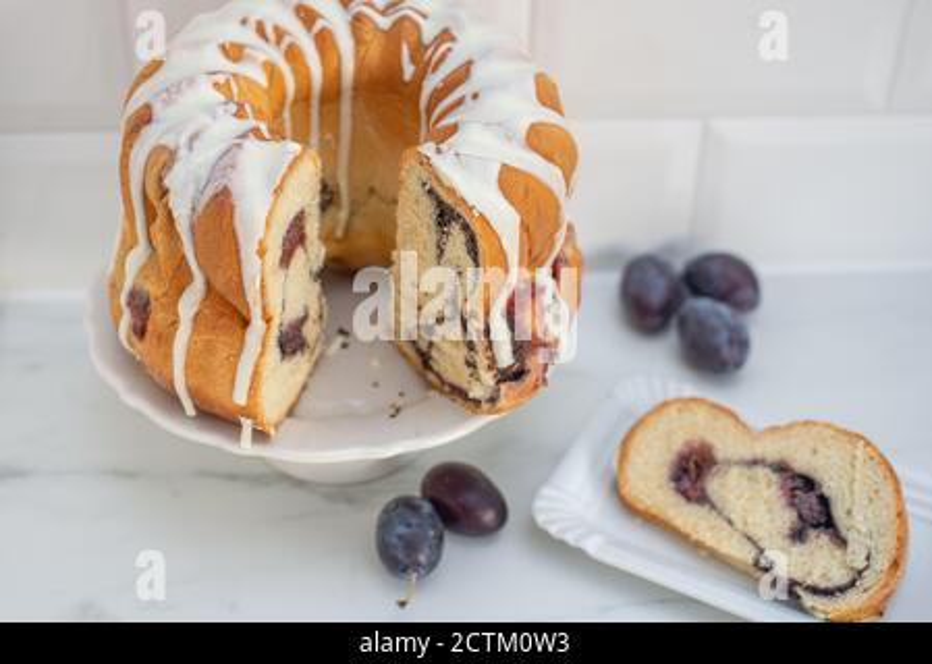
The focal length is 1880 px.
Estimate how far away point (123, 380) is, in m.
1.039
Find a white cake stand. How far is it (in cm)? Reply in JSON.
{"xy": [326, 418], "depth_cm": 105.1}
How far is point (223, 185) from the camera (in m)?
0.981
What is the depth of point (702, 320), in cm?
116.7
